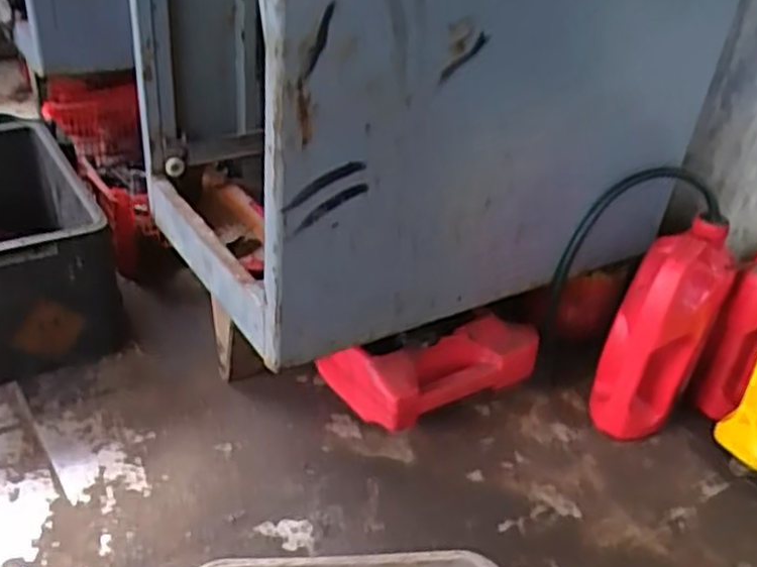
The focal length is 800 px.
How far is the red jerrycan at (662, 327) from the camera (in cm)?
107.9
